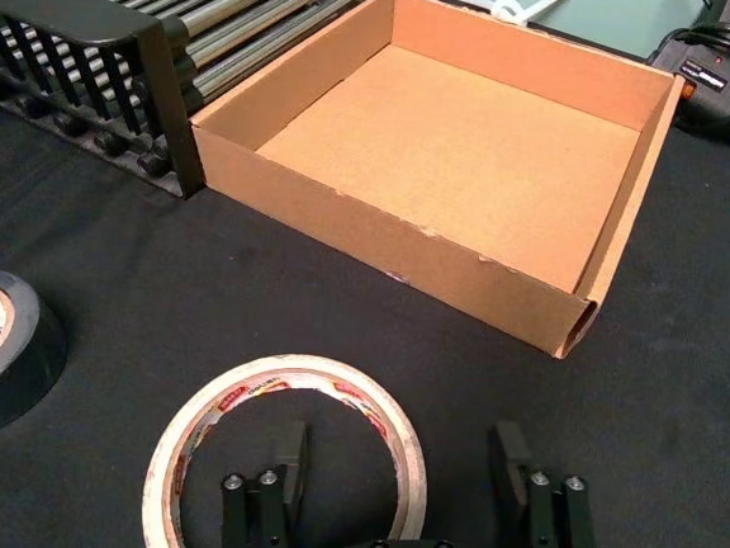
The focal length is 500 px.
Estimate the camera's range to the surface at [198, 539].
roughly 16.0 centimetres

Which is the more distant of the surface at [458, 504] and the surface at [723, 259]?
the surface at [723, 259]

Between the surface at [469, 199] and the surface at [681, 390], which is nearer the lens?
the surface at [681, 390]

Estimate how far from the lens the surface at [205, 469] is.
roughly 17.5 centimetres

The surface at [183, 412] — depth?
roughly 18.0 centimetres

